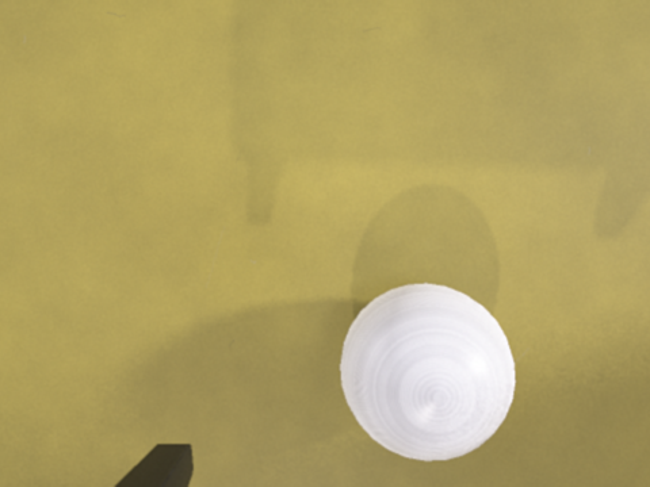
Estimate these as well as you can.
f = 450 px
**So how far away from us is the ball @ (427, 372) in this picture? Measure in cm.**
approximately 10.7 centimeters

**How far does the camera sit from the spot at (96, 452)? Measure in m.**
approximately 0.165 meters

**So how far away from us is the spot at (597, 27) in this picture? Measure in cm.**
approximately 14.8 centimeters

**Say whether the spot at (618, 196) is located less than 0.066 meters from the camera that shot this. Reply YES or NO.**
NO

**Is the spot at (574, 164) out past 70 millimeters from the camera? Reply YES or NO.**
YES

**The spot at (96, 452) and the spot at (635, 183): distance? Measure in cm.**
approximately 20.9 centimeters

